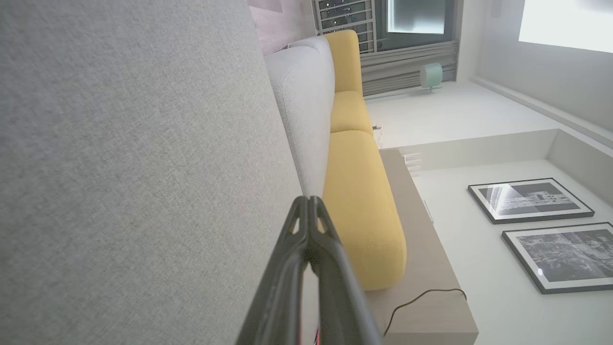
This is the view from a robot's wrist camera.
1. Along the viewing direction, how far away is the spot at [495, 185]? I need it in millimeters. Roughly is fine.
The spot at [495, 185] is at a depth of 1752 millimeters.
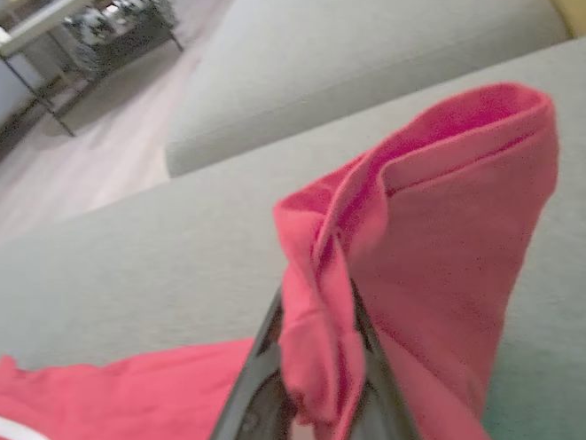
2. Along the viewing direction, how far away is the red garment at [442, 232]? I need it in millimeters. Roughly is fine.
The red garment at [442, 232] is at a depth of 119 millimeters.
